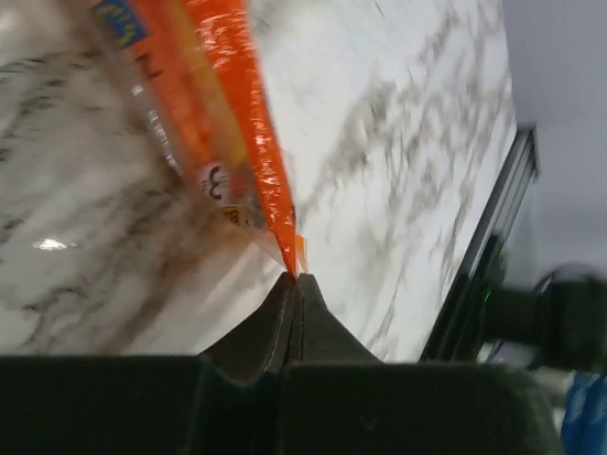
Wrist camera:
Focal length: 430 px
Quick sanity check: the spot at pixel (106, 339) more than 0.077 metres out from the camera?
yes
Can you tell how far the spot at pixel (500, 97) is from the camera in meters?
0.504 metres
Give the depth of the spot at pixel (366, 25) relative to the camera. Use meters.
0.260 metres
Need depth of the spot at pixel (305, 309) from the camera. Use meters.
0.106 metres
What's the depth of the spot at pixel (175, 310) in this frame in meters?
0.167 metres
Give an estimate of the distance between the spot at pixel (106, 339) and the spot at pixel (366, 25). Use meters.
0.222 metres
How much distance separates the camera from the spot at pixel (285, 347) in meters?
0.084 metres
